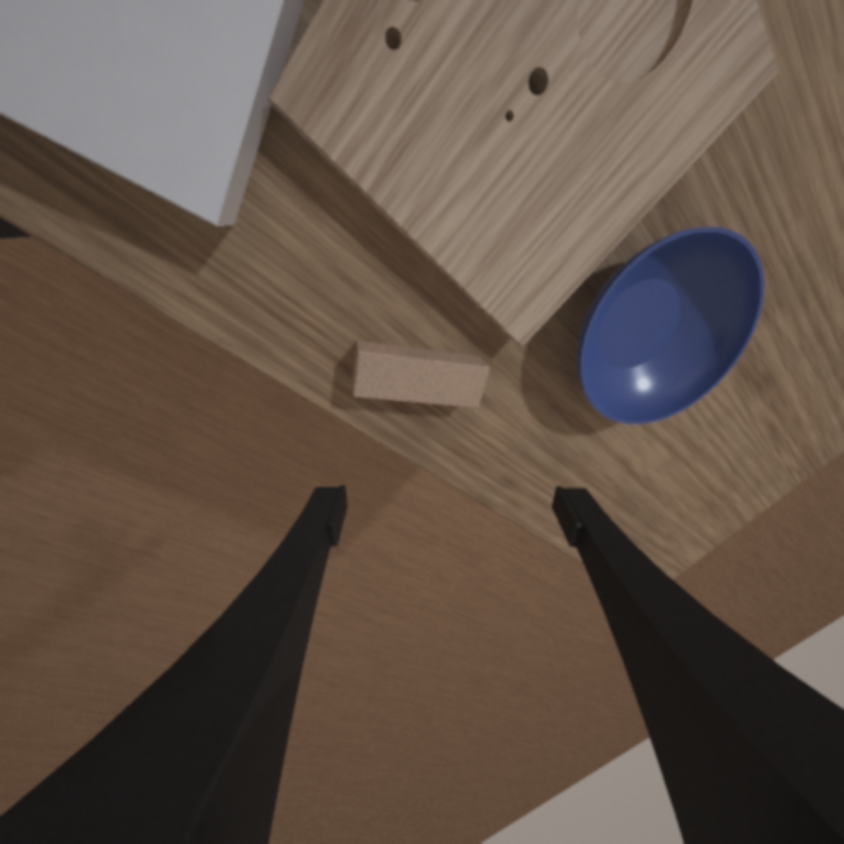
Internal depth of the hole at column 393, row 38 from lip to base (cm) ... 0.7 cm
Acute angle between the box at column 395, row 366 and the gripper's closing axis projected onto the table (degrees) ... 11°
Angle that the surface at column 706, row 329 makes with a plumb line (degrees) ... 53°
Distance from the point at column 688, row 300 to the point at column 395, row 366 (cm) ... 19.2 cm
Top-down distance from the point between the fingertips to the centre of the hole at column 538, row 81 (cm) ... 14.0 cm
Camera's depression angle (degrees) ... 59°
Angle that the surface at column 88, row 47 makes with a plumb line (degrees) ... 90°
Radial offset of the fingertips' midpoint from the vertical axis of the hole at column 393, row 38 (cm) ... 13.5 cm
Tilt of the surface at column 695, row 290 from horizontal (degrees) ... 31°
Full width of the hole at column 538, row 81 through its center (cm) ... 0.9 cm
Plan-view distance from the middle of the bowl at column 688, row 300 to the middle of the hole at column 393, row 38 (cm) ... 19.8 cm
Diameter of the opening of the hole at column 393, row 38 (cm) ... 0.6 cm
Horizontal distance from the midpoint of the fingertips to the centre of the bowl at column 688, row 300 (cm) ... 15.9 cm
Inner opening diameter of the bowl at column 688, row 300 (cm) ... 11.0 cm
